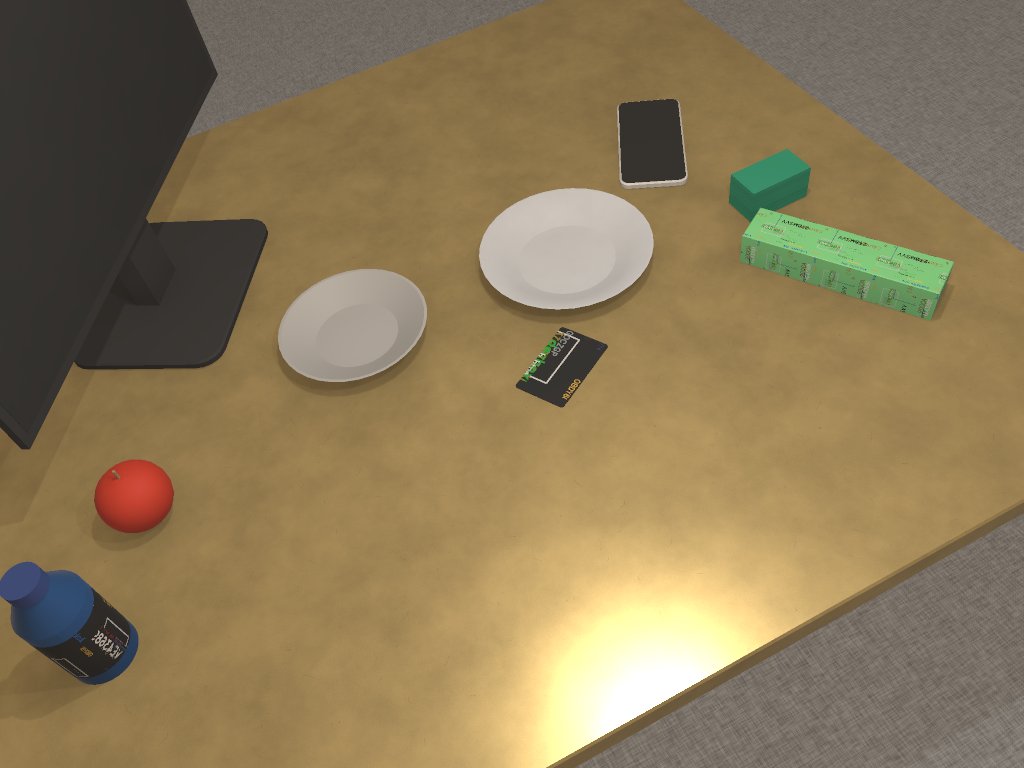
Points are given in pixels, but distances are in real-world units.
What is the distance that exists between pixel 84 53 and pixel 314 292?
0.303 m

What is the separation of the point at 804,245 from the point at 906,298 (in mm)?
106

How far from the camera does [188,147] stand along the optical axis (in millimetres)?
1174

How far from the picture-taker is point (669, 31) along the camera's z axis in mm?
1201

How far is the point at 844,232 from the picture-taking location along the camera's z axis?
0.878 meters

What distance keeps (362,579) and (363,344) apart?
26.0 cm

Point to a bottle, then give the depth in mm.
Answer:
(69, 622), 658 mm

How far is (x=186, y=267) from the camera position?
1.011m

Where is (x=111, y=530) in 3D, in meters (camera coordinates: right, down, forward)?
(-0.361, 0.132, 0.814)

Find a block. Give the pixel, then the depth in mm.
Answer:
(769,184), 929 mm

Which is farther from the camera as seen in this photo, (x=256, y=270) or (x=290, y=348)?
(x=256, y=270)

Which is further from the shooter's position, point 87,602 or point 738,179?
point 738,179

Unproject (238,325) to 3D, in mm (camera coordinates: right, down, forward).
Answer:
(-290, -62, 957)

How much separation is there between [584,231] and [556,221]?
0.113 ft

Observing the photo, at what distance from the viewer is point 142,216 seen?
0.929m

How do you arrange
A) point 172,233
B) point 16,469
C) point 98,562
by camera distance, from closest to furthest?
point 98,562 < point 16,469 < point 172,233

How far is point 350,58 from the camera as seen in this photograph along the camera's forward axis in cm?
262.6

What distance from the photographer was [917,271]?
2.741 ft

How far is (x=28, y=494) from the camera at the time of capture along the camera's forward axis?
0.851 m
